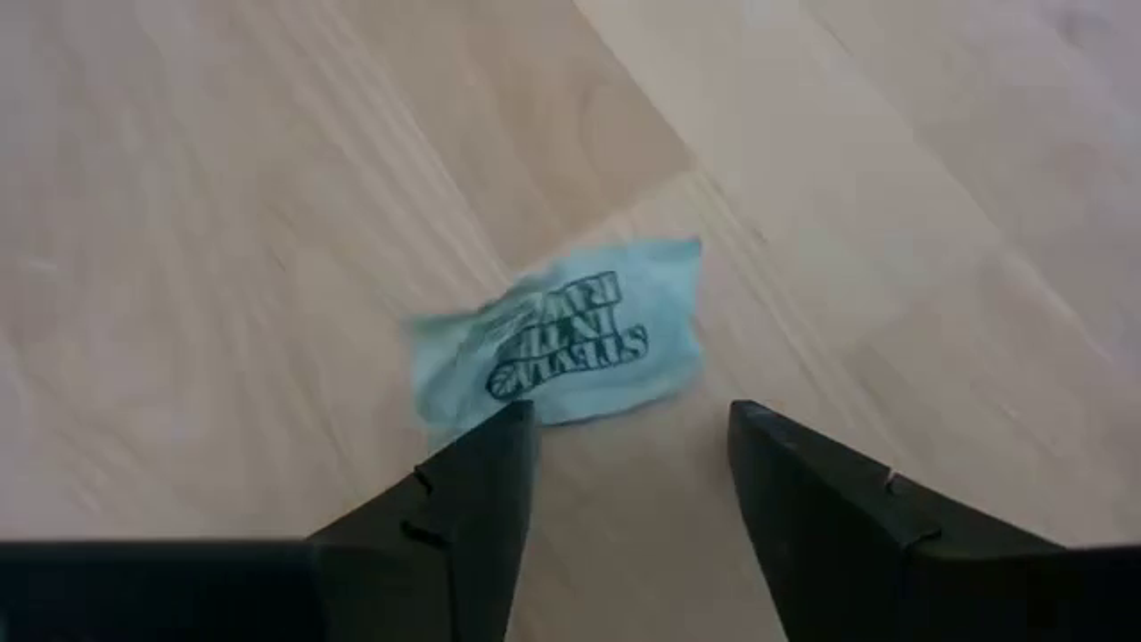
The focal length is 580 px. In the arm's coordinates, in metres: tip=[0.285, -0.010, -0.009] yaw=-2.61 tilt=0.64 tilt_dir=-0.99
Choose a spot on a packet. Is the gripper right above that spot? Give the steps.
Packet: pixel (560, 336)
Where the gripper would land: (628, 423)
Error right in the picture ≈ -0.013 m
Error up in the picture ≈ 0.017 m
Picture right, in the arm's axes = (cos(yaw), sin(yaw)) = (cos(-2.61), sin(-2.61)) = (-0.862, -0.507)
Picture up, in the arm's axes = (-sin(yaw), cos(yaw)) = (0.507, -0.862)
Move = error right × picture right + error up × picture up = -0.013 × (-0.862, -0.507) + 0.017 × (0.507, -0.862) = (0.020, -0.008) m
Target = tip + move = (0.285, -0.010) + (0.020, -0.008) = (0.305, -0.018) m
Length of the move = √(0.020² + (-0.008)²) = 0.022 m
Lined up (within 0.02 m)? 0.022 ≥ 0.02, so no
